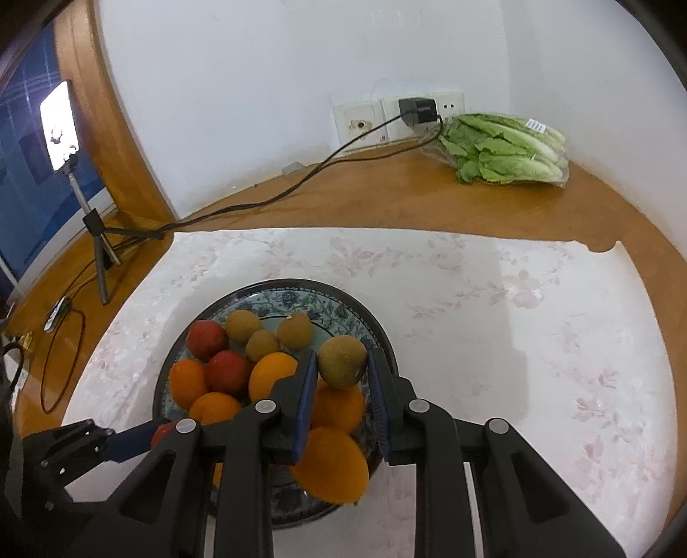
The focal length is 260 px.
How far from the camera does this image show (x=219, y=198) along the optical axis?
426 mm

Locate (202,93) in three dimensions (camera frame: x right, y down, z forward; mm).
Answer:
(-223, -308, 287)

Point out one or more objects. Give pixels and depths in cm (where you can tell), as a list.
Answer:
- bench (387, 193): 31.1 cm
- cable (295, 187)
- brown kiwi (342, 361): 11.3 cm

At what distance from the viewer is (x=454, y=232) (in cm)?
24.0

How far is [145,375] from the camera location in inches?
7.29

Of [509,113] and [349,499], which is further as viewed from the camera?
[509,113]

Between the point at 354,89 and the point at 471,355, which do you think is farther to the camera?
the point at 354,89

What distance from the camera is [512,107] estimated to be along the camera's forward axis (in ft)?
1.324

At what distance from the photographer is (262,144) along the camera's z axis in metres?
0.386

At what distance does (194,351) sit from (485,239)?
257mm

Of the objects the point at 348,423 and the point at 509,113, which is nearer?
the point at 348,423

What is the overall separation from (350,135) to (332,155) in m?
0.048

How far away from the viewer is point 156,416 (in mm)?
138

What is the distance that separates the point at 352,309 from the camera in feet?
0.576

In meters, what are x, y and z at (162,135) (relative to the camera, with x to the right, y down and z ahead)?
(-0.299, -0.252, 0.307)

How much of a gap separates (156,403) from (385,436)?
174 mm

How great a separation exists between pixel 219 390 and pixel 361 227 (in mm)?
199

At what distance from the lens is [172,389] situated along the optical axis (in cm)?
13.9
